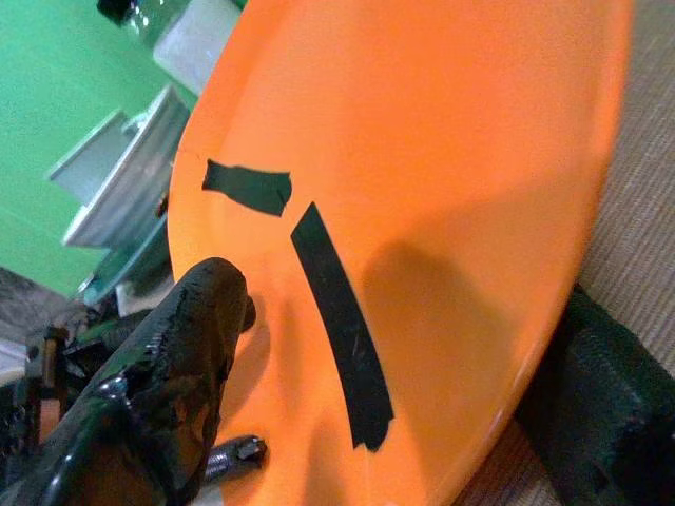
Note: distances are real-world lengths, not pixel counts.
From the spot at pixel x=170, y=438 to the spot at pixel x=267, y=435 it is 8 cm.
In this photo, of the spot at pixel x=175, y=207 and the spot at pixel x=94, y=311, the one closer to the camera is the spot at pixel x=175, y=207.
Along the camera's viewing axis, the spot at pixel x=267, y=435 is 14 cm out.
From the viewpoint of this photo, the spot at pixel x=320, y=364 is 12 cm away.
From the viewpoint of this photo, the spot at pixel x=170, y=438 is 6 cm away.
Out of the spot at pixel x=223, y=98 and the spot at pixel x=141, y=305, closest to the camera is the spot at pixel x=223, y=98.
